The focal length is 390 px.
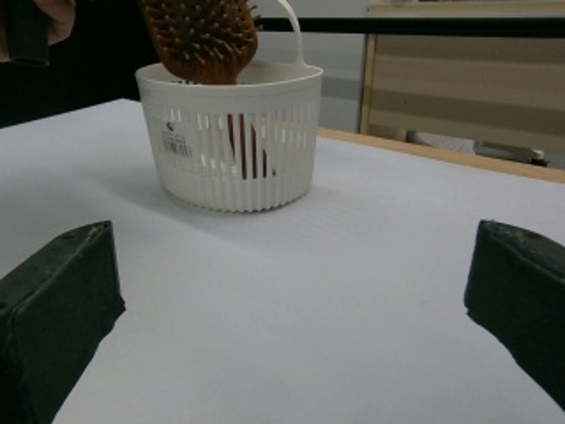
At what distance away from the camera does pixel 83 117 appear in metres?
0.571

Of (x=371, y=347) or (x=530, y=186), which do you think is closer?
(x=371, y=347)

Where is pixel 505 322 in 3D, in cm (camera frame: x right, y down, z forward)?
(4.8, 2.4, 8.5)

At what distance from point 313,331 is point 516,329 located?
128 mm

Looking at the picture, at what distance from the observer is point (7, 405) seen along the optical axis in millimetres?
59

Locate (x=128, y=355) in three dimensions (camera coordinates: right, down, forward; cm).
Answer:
(-7.6, 7.1, 18.4)

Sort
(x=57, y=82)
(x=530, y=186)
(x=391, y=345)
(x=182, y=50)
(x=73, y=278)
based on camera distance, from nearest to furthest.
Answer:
1. (x=73, y=278)
2. (x=391, y=345)
3. (x=182, y=50)
4. (x=530, y=186)
5. (x=57, y=82)

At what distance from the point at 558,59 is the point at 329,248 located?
1.243 m

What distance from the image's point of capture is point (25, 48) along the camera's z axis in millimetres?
247

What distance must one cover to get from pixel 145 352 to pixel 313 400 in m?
0.084

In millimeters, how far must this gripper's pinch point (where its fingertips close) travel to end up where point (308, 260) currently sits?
144

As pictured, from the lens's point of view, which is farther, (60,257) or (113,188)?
(113,188)

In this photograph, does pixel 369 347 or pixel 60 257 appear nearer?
pixel 60 257

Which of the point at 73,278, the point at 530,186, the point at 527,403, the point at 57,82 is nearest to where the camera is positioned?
the point at 73,278

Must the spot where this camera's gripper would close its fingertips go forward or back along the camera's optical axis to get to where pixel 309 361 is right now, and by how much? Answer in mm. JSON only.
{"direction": "forward", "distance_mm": 71}

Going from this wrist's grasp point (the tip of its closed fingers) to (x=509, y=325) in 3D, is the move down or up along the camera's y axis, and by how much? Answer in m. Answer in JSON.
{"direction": "down", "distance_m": 0.018}

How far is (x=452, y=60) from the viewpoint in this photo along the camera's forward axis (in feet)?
4.231

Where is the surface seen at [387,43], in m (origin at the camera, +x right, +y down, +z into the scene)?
(0.369, -0.596, 1.376)

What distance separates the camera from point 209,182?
292mm

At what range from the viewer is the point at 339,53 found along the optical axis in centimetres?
145.3

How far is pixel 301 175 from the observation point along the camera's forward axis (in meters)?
0.316

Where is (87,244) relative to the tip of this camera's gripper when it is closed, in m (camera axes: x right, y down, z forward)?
(-0.042, 0.000, -0.036)

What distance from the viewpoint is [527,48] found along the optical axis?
3.826 feet

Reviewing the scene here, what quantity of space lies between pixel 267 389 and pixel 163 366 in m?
0.051

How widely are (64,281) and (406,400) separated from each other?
151 millimetres

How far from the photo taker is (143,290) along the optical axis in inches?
8.90

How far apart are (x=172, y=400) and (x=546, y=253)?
151mm
